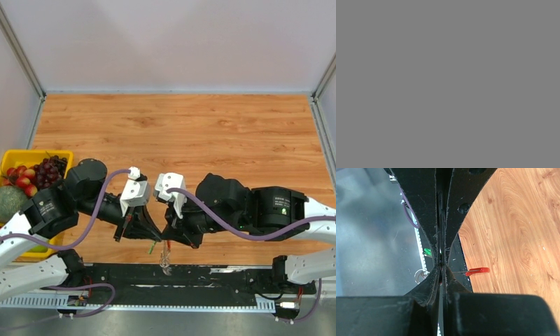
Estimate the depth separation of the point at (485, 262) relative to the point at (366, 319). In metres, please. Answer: 0.403 meters more distance.
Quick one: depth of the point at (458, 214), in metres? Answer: Roughly 0.100 meters from the viewpoint.
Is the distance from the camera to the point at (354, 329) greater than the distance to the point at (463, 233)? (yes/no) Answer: No
